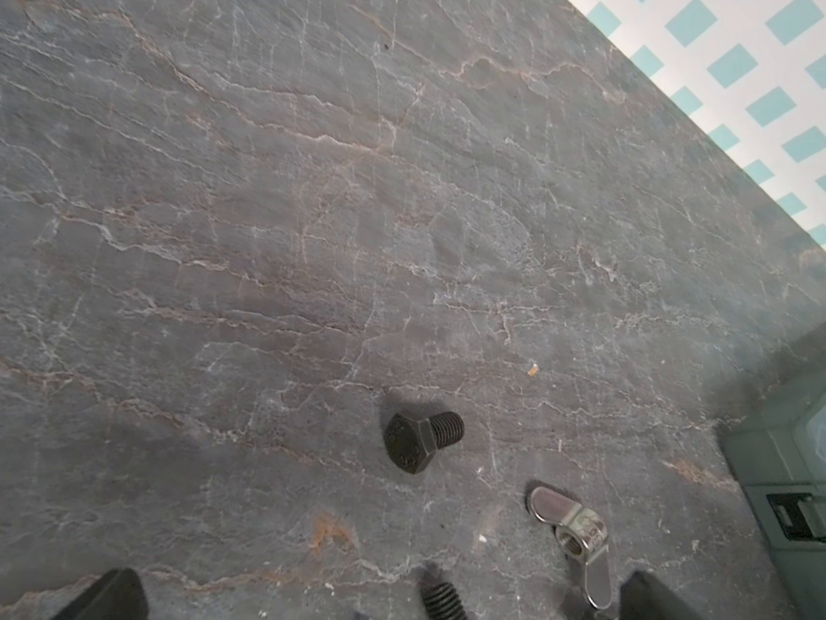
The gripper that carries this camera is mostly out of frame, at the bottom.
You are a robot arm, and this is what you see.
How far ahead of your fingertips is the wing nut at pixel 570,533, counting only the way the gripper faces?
About 0.10 metres along the axis.
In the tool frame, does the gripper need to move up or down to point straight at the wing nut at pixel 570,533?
The gripper should go down.
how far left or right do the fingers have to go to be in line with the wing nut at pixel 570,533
Probably 0.09 metres to the right.
